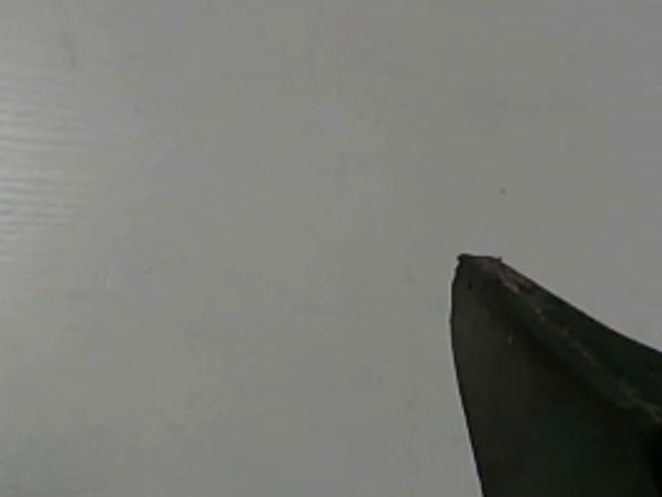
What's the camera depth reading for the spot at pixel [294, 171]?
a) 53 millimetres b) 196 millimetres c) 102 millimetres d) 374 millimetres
d

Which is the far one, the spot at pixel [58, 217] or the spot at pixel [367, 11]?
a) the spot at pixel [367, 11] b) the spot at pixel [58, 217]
a

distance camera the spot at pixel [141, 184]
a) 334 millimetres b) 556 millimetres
a

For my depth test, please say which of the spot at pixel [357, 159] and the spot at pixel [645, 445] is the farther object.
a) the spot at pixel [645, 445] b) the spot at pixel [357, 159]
b

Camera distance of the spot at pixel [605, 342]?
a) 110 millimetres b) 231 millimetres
a

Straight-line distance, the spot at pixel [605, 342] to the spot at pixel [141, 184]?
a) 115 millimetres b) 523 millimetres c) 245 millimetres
c

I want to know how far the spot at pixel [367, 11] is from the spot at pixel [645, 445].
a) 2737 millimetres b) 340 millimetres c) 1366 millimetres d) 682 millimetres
b

